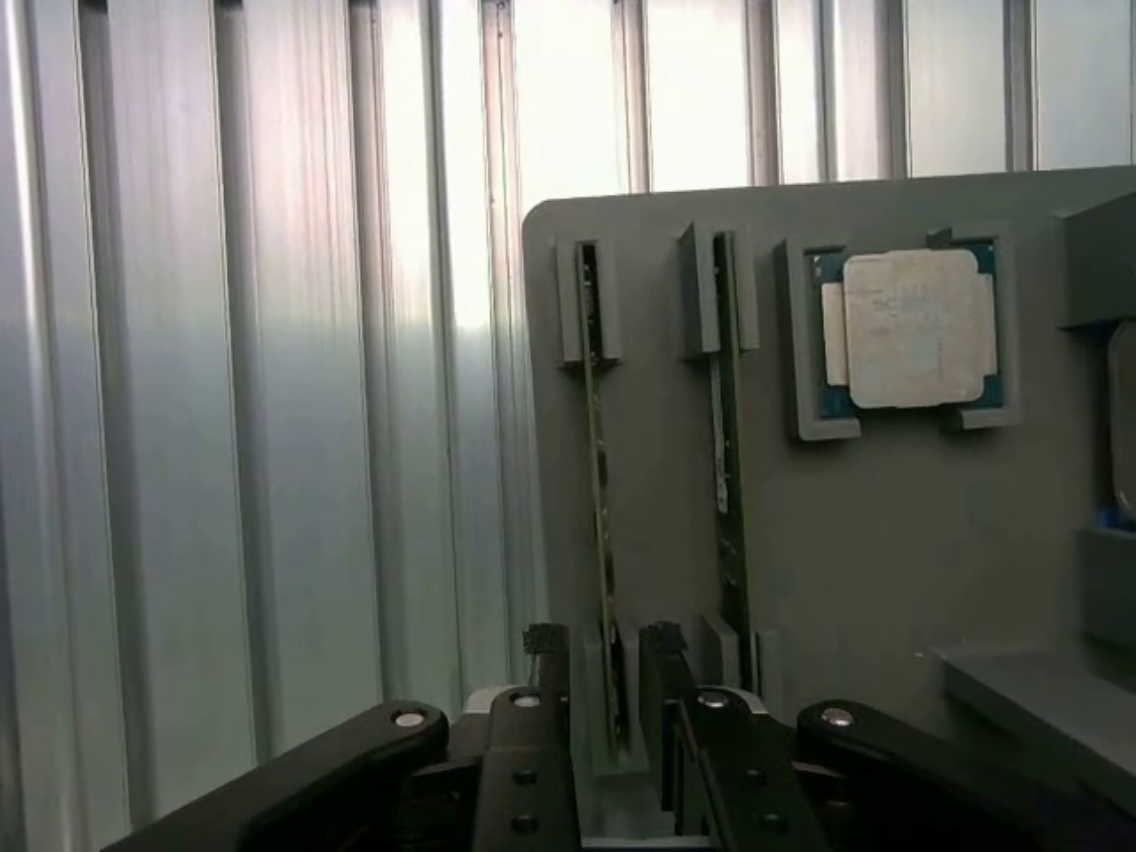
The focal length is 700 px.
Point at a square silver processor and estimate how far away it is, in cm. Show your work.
Location: (916, 323)
Opposite edges: (824, 333), (994, 324)
Size in the image = √((994 - 824)² + (333 - 324)²) = 170 px
True size ≈ 4.8 cm
Depth = focal length · true size / size in the image = 700 · 4.8 / 170 = 19.8 cm
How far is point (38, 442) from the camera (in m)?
0.21
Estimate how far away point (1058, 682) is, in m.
0.19
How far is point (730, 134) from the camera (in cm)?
21.2
